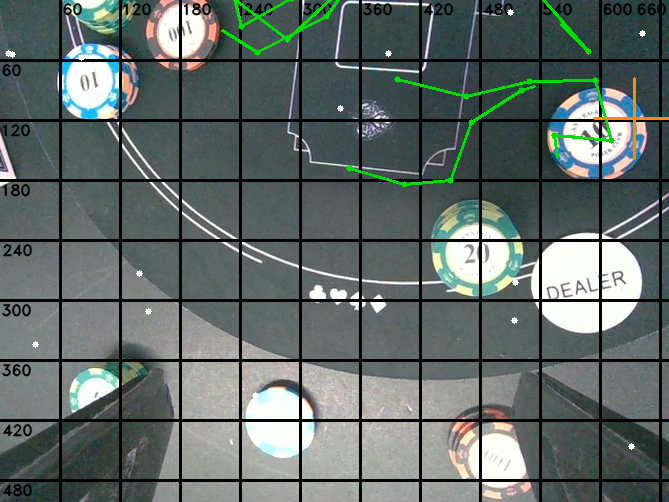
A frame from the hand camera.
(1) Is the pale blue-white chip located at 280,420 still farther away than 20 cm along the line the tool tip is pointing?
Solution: No.
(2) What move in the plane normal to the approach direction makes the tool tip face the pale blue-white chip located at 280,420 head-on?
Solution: Left: 3.2 cm and down: 11.0 cm.
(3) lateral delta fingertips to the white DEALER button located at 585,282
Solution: Right: 11.5 cm.
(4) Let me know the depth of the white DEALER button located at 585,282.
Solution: 19.0 cm.
